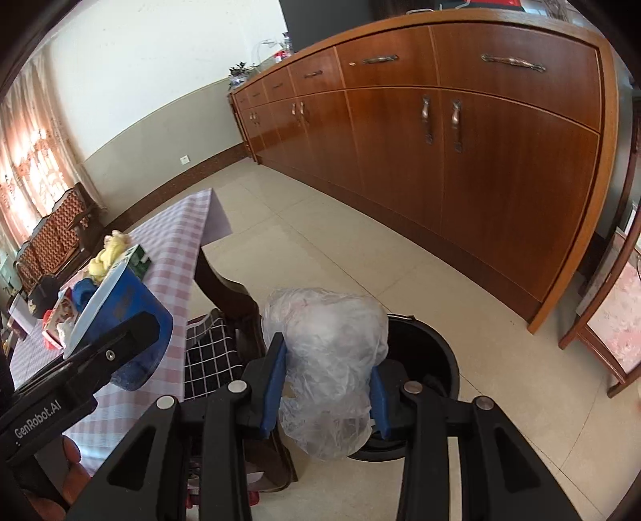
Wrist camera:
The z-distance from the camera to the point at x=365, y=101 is 62.3 centimeters.
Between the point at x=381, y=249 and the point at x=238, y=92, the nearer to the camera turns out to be the point at x=381, y=249.
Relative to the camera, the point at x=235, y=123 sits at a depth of 212.5 centimeters.
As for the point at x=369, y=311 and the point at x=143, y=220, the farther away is the point at x=143, y=220.
